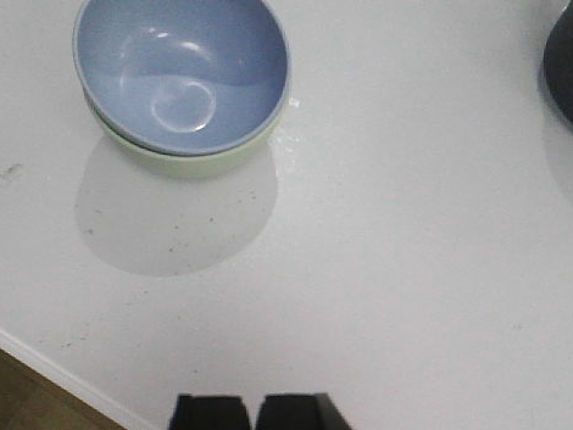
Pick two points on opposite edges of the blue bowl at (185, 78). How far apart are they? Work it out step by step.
Real size ≈ 13.0 cm
Edge pixels: (79, 77), (288, 77)
Apparent size = 288 − 79 = 209 px
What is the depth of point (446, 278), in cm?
40.4
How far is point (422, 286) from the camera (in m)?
0.400
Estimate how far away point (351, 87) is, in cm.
46.3
